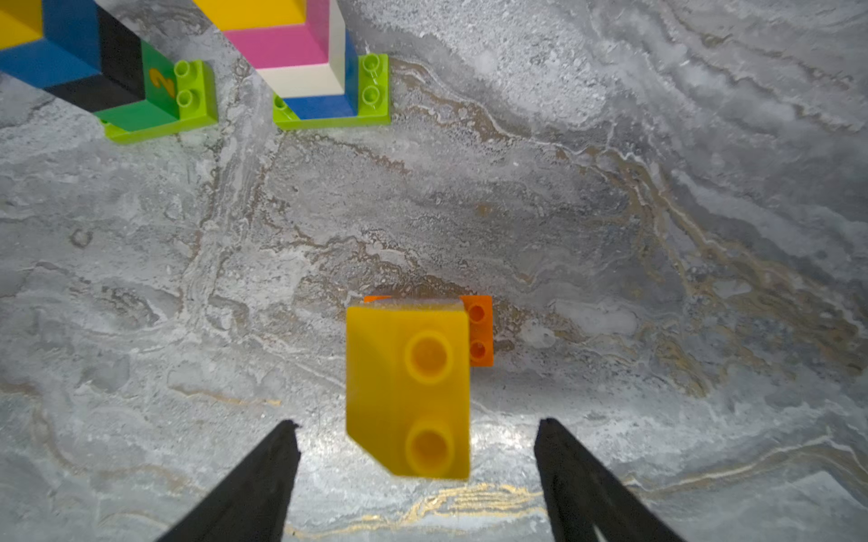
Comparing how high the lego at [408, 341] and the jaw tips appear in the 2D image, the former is higher.
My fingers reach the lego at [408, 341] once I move 0 inches to the left, 2 inches up and 1 inch back.
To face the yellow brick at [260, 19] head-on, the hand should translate 2 inches to the left and 4 inches up.
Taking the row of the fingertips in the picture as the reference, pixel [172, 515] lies below it.
